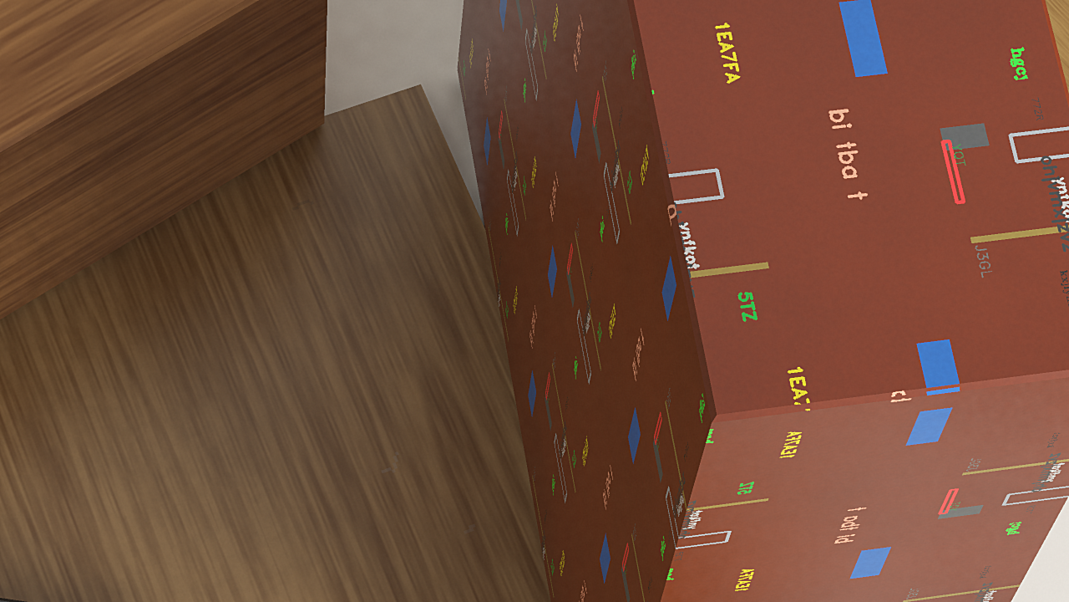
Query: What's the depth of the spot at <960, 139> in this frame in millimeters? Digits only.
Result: 509
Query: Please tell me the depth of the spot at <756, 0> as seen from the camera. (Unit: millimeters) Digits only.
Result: 516
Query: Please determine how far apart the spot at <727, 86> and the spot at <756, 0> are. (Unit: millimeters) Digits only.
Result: 15
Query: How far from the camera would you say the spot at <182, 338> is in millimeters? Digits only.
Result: 711
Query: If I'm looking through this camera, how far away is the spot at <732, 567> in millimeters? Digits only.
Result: 545
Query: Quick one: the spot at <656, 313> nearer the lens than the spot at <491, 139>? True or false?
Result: True
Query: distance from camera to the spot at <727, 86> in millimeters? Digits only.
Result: 510
